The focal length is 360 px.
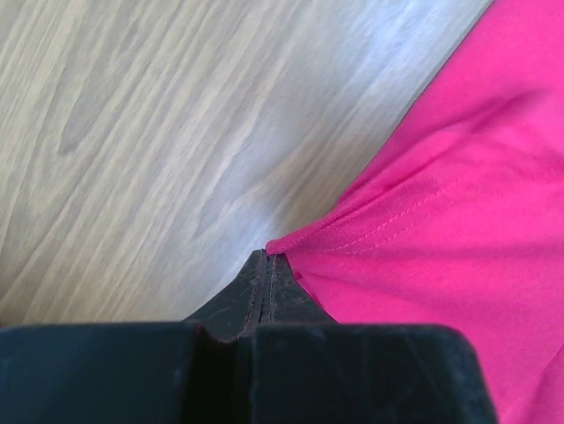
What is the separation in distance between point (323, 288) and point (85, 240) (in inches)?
5.91

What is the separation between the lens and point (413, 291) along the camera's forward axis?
210 millimetres

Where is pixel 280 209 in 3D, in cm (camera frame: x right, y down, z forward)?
(-0.1, -0.1, 20.4)

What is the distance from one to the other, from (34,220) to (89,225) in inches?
1.43

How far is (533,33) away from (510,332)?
0.162 meters

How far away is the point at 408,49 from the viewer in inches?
7.16

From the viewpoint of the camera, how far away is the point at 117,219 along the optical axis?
8.46 inches

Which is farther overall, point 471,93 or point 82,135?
point 82,135

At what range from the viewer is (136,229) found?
8.46 inches

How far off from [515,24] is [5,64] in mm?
275

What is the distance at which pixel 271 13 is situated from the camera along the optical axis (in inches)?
7.30

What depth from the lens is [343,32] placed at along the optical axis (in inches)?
7.23

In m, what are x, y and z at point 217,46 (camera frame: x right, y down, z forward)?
(-0.035, -0.089, 0.191)

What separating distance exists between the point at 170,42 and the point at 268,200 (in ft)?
0.331

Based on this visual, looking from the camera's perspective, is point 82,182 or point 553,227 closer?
point 553,227

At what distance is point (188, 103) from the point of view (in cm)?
19.8

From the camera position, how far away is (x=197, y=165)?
204mm

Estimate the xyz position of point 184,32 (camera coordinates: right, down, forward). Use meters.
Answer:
(-0.052, -0.097, 0.192)

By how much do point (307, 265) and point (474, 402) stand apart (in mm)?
182

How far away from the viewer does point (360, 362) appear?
0.031 meters

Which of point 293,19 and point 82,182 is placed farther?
point 82,182
